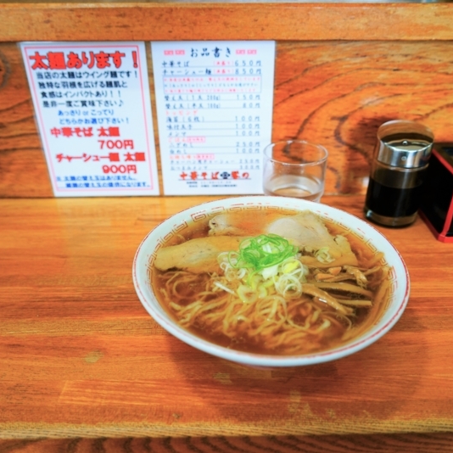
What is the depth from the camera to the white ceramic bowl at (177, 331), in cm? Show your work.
Edge pixels: (131, 281), (410, 281)
Actual size parallel to the image plane ≈ 24.6 cm
Size in pixels = 410 − 131 = 279 px
Focal length ≈ 450 px
Depth = focal length × actual size / size in pixels = 450 × 24.6 / 279 = 39.7 cm
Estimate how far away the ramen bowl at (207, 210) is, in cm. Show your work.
Edge pixels: (131, 281), (410, 281)
Actual size parallel to the image plane ≈ 24.6 cm
Size in pixels = 410 − 131 = 279 px
Depth = focal length × actual size / size in pixels = 450 × 24.6 / 279 = 39.7 cm
